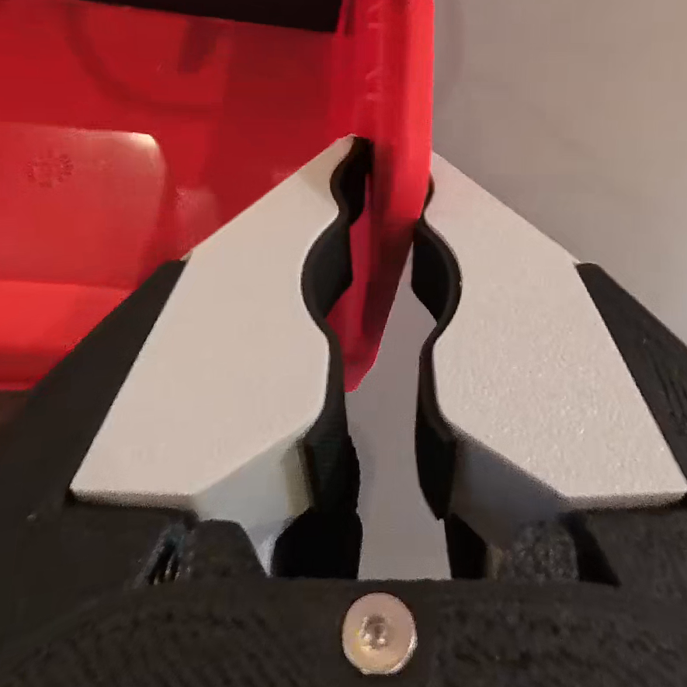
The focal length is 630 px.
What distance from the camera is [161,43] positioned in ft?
0.71

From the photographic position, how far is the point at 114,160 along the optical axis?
204 millimetres

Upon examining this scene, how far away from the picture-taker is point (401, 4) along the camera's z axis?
0.380 ft

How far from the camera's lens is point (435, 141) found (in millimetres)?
224

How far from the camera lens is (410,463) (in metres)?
0.19

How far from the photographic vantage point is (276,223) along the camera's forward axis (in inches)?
4.08

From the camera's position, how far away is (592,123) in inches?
9.19

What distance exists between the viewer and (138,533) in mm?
69

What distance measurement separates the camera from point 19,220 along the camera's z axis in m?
0.20
